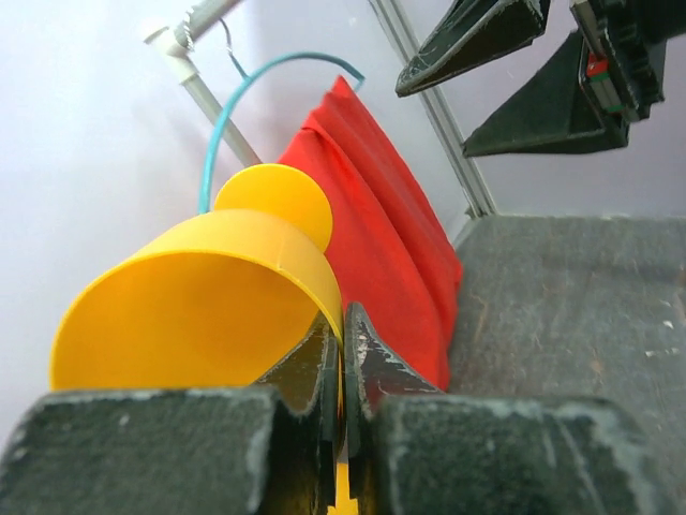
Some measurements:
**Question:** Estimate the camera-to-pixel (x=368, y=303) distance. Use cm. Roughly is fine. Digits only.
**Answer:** 48

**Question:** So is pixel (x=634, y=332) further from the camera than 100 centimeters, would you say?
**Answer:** No.

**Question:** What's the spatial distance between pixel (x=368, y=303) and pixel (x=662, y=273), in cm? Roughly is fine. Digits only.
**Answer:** 40

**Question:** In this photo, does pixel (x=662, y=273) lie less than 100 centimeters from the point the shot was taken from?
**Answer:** Yes.

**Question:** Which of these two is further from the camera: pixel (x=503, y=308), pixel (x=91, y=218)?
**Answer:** pixel (x=503, y=308)

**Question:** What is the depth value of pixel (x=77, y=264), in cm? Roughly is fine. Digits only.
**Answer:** 48

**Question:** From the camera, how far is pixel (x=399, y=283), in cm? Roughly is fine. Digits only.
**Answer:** 52

